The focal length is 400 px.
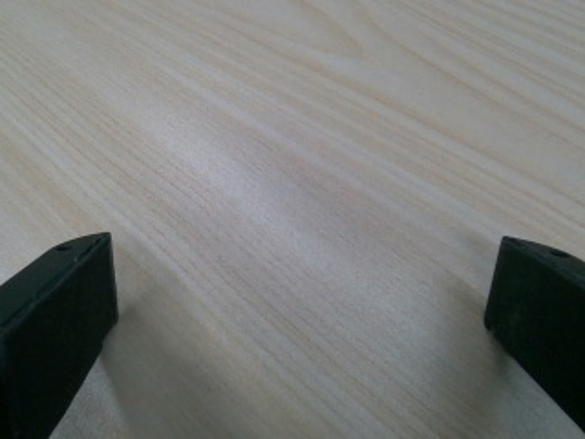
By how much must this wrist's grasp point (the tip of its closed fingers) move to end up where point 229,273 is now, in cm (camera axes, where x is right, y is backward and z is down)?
(-1.6, 1.0, 0.6)

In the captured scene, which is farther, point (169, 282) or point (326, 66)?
point (326, 66)

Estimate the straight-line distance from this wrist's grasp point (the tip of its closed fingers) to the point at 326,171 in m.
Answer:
0.026

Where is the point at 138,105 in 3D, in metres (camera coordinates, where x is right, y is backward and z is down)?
(-0.051, -0.126, -0.037)

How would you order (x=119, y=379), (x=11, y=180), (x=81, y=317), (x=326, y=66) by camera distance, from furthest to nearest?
(x=326, y=66)
(x=11, y=180)
(x=119, y=379)
(x=81, y=317)

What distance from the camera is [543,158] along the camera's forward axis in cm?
12.6

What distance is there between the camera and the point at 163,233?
10.6 cm

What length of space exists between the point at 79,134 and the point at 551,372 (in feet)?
0.438

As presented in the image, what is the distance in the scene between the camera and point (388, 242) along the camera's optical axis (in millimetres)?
110

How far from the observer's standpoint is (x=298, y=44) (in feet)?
0.469

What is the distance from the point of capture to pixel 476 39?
0.488 ft

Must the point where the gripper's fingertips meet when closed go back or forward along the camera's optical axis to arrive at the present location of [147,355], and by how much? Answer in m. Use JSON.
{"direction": "back", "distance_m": 0.021}

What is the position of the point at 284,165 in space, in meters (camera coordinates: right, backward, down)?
(-0.003, -0.119, -0.016)

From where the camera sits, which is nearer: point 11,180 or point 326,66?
point 11,180

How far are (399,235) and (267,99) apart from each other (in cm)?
6.0

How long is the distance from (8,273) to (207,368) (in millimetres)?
59

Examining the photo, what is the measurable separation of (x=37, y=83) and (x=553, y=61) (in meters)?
0.178

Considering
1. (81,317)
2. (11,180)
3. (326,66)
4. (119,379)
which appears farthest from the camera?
(326,66)

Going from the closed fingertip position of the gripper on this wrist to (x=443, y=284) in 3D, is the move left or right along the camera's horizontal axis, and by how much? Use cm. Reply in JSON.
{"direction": "right", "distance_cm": 3.9}

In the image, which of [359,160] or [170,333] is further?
[359,160]

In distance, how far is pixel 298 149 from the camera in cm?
12.2

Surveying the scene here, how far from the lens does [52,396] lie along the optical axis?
58 millimetres

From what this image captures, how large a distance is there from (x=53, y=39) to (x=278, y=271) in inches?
4.74

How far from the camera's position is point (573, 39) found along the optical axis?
151 millimetres

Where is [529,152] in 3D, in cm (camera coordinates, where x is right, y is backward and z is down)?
(7.2, -12.6, -2.0)

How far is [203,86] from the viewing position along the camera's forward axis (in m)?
0.131

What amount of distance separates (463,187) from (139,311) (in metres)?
0.096
